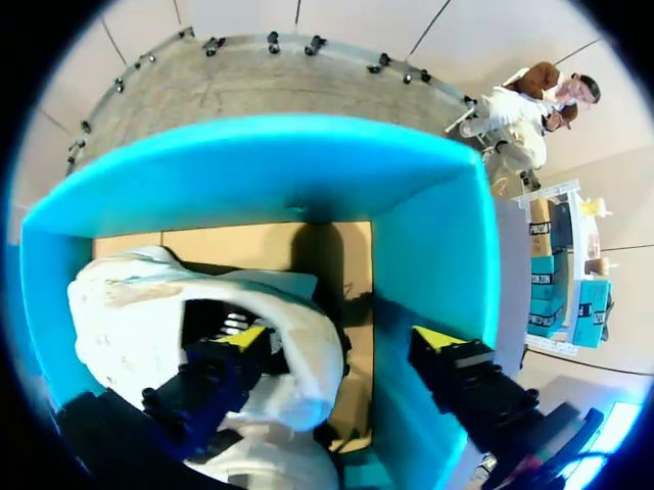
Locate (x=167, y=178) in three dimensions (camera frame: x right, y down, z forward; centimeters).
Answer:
(-7.4, -3.1, 6.5)

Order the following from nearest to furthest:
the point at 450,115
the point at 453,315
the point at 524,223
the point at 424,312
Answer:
the point at 453,315
the point at 424,312
the point at 524,223
the point at 450,115

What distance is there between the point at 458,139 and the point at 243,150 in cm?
162.2

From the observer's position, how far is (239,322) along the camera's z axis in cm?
16.3

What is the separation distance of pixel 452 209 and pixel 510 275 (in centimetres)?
27.5

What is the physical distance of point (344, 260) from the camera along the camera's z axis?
0.645 feet

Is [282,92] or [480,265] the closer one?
[480,265]

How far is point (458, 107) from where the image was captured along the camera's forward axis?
1281 millimetres

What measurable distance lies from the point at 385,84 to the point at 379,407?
1.645 meters

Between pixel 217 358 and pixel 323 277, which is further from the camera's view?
pixel 323 277

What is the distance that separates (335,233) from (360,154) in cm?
12.6

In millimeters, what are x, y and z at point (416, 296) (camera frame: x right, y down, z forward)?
(47, 29, 128)

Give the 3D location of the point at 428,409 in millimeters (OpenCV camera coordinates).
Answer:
(56, 103, 103)

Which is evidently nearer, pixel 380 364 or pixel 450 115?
pixel 380 364

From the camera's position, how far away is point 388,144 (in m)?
0.065

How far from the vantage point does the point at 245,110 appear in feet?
3.021

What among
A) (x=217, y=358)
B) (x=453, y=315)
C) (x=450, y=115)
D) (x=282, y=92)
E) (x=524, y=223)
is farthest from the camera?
(x=450, y=115)

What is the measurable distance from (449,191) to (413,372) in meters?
0.118

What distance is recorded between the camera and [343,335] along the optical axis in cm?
19.4

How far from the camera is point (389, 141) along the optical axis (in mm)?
64

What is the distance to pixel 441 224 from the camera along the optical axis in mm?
100

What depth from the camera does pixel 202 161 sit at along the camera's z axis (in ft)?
0.202

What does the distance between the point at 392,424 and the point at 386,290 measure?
0.131 meters
